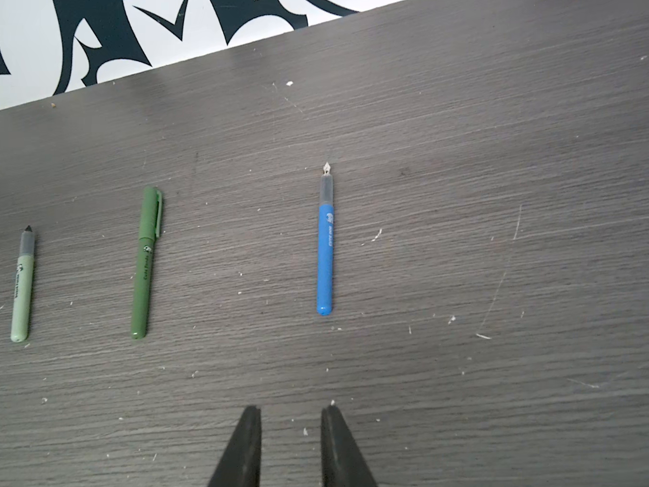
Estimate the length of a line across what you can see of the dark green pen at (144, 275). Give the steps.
Actual size ≈ 13.5 cm
Opposite edges: (138, 338), (154, 187)
Size in pixels = √((154 − 138)² + (338 − 187)²) = 152 px
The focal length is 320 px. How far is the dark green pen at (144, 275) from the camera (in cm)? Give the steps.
Depth = focal length × actual size / size in pixels = 320 × 13.5 / 152 = 28.4 cm
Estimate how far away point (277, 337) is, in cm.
21.7
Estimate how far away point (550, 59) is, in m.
0.29
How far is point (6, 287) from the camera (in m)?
0.30
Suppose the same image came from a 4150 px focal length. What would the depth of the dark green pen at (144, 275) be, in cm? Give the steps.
Depth = focal length × actual size / size in pixels = 4150 × 13.5 / 152 = 368.6 cm
